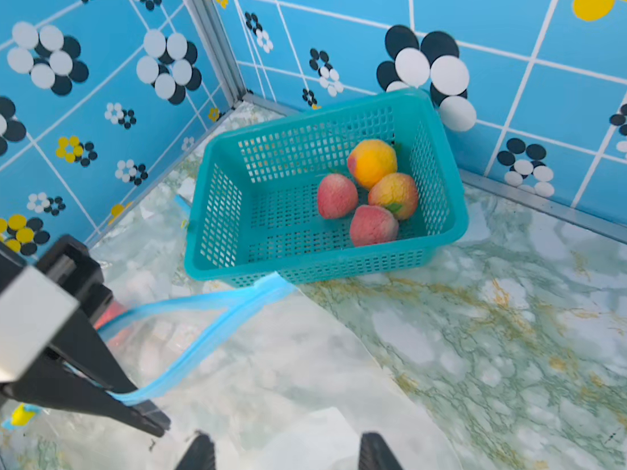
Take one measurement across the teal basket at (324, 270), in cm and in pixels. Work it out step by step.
Actual size ≈ 34.8 cm
Edge pixels: (191, 212), (458, 171)
Size in the image = √((458 − 191)² + (212 − 171)²) = 270 px
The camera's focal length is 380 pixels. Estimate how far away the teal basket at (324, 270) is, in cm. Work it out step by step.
Distance from the camera = focal length × actual size ÷ size in the image = 380 × 34.8 ÷ 270 = 49.0 cm
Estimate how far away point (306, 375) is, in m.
0.47
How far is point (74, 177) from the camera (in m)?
0.72
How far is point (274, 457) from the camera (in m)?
0.43
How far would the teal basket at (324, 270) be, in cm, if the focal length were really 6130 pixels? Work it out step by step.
Distance from the camera = focal length × actual size ÷ size in the image = 6130 × 34.8 ÷ 270 = 790.1 cm
